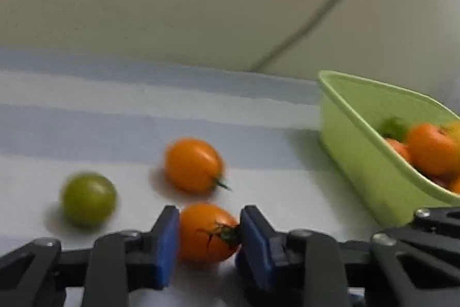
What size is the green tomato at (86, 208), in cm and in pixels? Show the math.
Actual span ~ 2.6 cm
Opposite edges: (84, 229), (92, 172)
Span in the image = sqrt((92 - 84)**2 + (229 - 172)**2) = 58 px
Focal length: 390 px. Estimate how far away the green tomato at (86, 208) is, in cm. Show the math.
Distance from the camera = focal length * actual span / span in the image = 390 * 2.6 / 58 = 17.5 cm
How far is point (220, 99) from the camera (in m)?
0.344
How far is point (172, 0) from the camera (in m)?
0.365
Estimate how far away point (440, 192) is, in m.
0.185
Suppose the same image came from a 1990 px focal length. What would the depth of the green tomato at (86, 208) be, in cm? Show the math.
Distance from the camera = focal length * actual span / span in the image = 1990 * 2.6 / 58 = 89.2 cm
